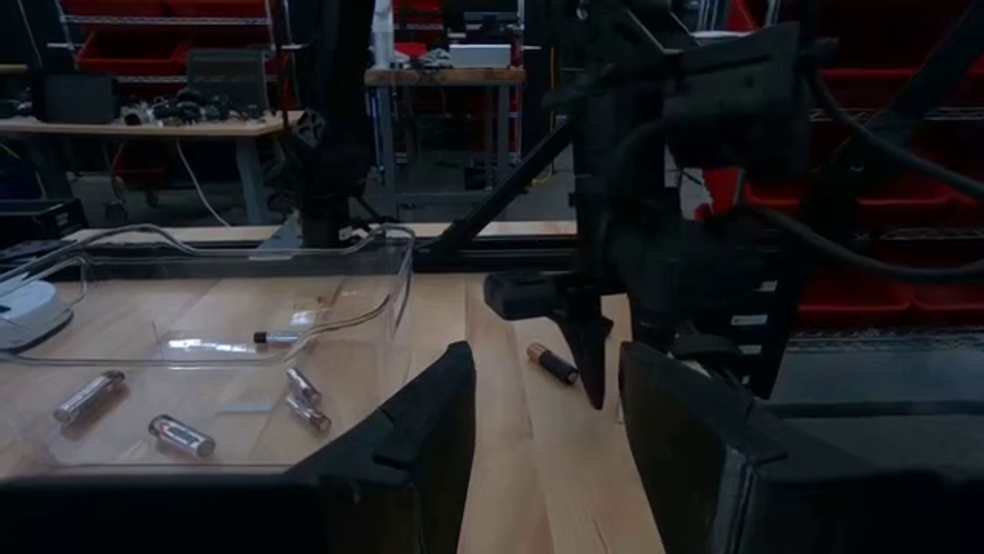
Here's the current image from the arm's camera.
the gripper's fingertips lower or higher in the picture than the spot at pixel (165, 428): higher
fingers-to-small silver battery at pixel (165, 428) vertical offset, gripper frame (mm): 151 down
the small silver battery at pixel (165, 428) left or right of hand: left
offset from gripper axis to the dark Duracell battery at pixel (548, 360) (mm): 32 right; 142 down
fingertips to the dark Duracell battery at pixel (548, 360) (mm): 299
